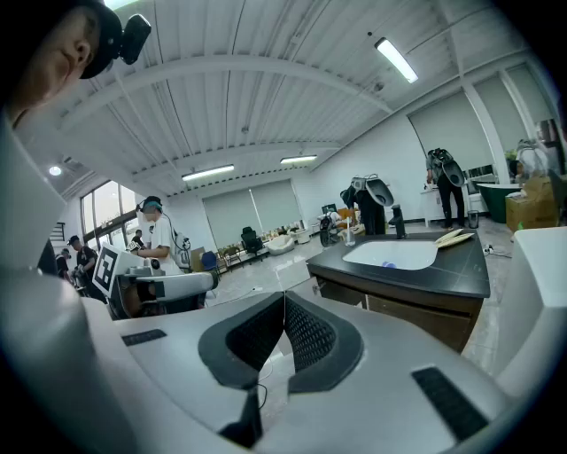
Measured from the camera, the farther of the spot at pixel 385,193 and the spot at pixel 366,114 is the spot at pixel 366,114.
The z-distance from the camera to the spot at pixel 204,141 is 2.05 metres.
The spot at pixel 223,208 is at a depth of 4.41 metres.
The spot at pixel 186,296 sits 0.12 metres from the camera.
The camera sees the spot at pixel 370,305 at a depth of 0.44 metres.
